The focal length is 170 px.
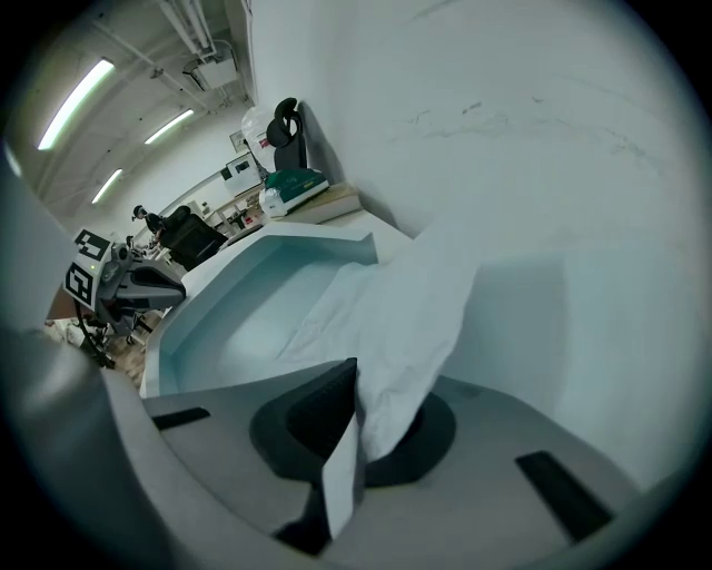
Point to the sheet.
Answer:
[412,323]

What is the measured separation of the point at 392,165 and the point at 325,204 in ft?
0.545

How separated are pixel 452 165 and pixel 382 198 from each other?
0.213 m

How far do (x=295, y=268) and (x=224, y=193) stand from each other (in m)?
6.473

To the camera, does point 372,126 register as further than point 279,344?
Yes

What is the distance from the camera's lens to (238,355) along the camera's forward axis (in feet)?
0.619

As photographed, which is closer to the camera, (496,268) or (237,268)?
(496,268)

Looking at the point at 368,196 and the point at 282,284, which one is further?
the point at 368,196

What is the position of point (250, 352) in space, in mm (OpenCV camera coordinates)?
(-140, 93, 189)

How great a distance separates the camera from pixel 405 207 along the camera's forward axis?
12.08 inches

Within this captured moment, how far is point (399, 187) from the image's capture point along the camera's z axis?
0.957 feet

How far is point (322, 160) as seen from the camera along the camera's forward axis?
0.603 meters

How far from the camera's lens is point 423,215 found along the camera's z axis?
27.2 cm

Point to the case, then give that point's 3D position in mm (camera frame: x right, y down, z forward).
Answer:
[245,323], at (-166, 63, 217)

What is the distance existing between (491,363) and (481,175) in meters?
0.205

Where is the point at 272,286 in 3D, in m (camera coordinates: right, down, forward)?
(-0.137, 0.009, 0.251)

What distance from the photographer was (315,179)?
0.373 m

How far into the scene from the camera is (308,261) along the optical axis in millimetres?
270

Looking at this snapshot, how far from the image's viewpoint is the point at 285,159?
0.638 m
